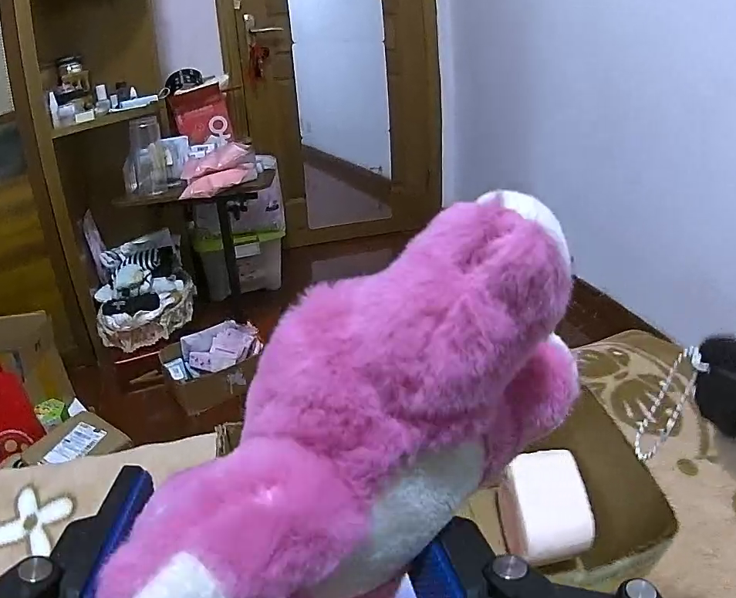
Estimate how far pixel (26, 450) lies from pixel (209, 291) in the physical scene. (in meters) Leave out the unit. 0.91
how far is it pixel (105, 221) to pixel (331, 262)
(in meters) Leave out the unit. 0.89
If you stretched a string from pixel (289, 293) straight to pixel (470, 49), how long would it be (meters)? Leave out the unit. 1.28
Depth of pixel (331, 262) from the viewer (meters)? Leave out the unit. 1.90
